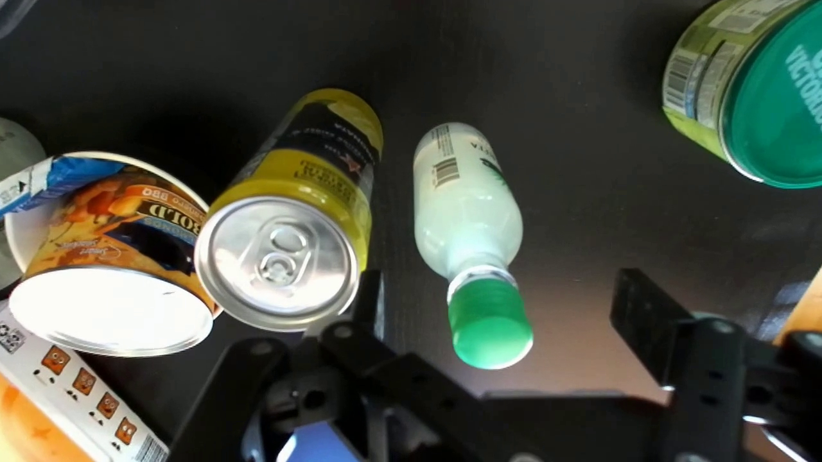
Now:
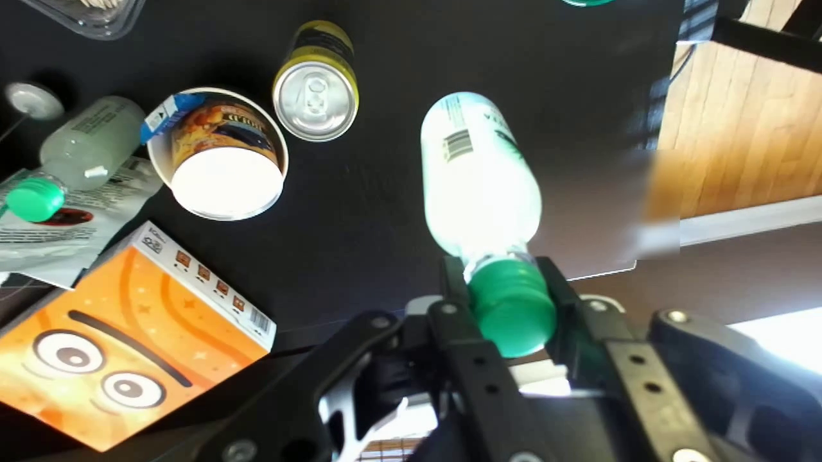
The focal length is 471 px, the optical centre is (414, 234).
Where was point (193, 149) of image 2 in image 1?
[60, 257]
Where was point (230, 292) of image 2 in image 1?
[118, 413]
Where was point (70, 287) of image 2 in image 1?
out of view
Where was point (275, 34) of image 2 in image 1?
[269, 94]
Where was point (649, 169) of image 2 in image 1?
hidden
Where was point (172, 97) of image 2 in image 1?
[48, 163]
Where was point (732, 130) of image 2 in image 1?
hidden
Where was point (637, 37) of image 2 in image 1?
[787, 228]
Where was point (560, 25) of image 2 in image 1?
[688, 186]
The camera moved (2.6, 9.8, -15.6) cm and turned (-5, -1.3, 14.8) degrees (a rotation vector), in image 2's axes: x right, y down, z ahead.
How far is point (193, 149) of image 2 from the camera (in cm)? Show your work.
Same point in image 1: (60, 257)
Lens distortion: small
Corrected for the turn = (60, 257) rotated by (5, 1.3, -14.8) degrees = (91, 302)
Disparity in y = 302 - 149 = 153 px
Pixels from centre = 302 - 234 = 68 px
Depth = (focal length × move down - pixels from centre × move ahead) / disparity = (471 × 9.8 - 68 × (-15.6)) / 153 = (4615.8 - (-1060.8)) / 153 = 5676.6 / 153 = 37.1 cm
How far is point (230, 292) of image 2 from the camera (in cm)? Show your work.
Same point in image 1: (118, 413)
Lens distortion: small
Corrected for the turn = (118, 413) rotated by (5, 1.3, -14.8) degrees = (190, 430)
Disparity in y = 430 - 292 = 138 px
Pixels from centre = 430 - 234 = 196 px
Depth = (focal length × move down - pixels from centre × move ahead) / disparity = (471 × 9.8 - 196 × (-15.6)) / 138 = (4615.8 - (-3057.6)) / 138 = 7673.4 / 138 = 55.6 cm
